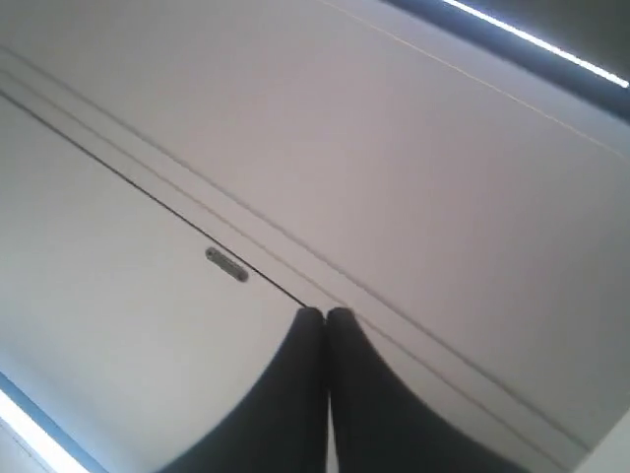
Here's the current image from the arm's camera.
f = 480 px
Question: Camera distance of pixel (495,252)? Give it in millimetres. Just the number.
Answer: 572

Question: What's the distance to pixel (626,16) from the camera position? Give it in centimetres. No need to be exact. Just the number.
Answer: 56

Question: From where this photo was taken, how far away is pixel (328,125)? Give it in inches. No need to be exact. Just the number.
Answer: 25

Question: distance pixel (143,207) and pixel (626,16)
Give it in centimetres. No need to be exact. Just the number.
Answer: 64

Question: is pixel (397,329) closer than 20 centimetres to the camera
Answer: No

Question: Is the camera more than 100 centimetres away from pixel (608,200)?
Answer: No

